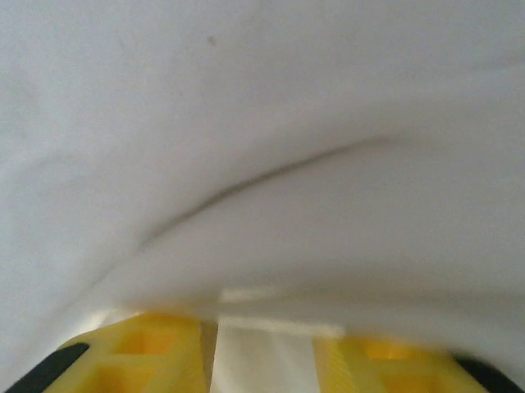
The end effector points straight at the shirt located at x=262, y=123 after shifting 0.1 centimetres to the left and 5.1 centimetres up.
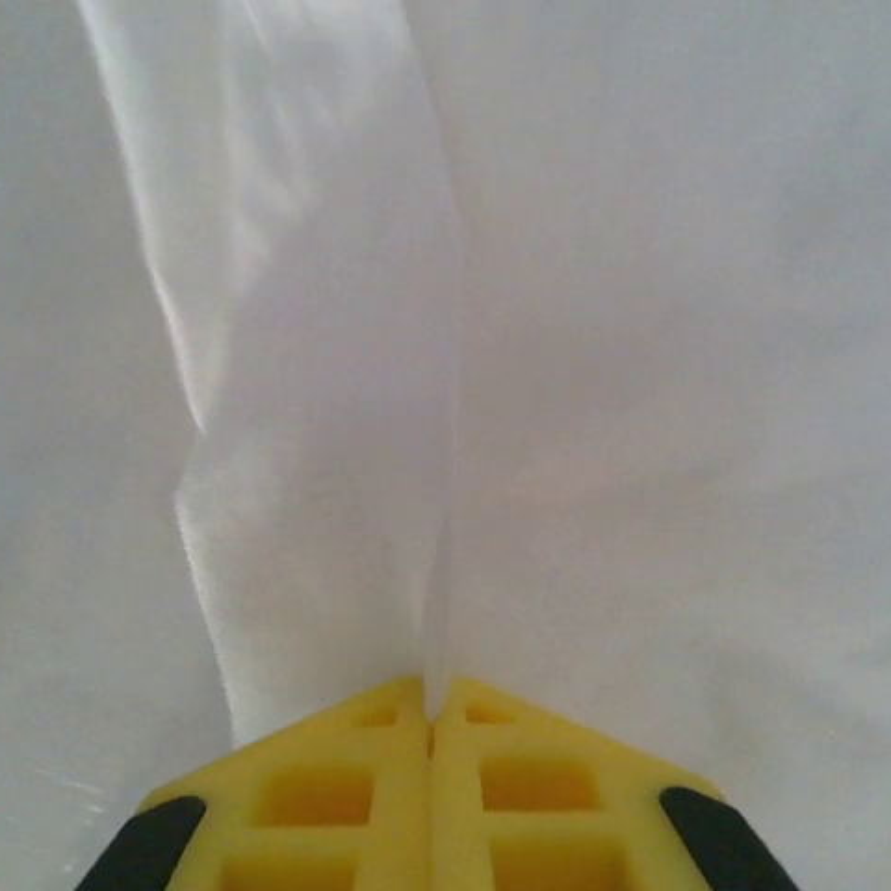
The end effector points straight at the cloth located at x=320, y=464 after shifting 1.9 centimetres to the left and 1.7 centimetres up.
